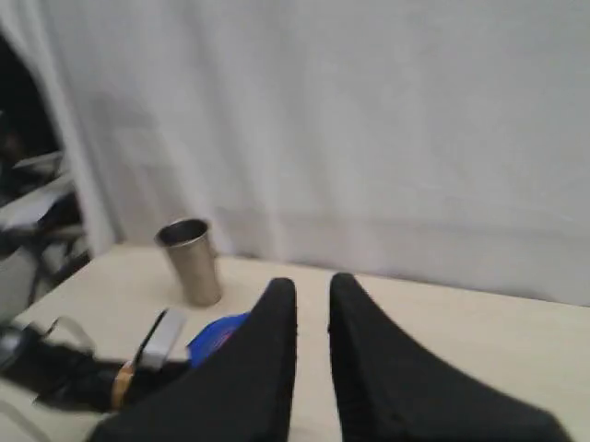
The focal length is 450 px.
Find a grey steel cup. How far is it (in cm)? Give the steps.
Pixel: (185, 241)
Edge pixels: (176, 221), (216, 301)
Size in pixels = sqrt((216 - 176)^2 + (301 - 221)^2) = 89 px
Actual size ≈ 15.6 cm
Distance from the camera = focal length * actual size / size in pixels = 450 * 15.6 / 89 = 78.9 cm
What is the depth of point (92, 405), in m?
0.512
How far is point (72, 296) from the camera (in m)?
0.877
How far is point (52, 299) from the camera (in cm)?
87.6
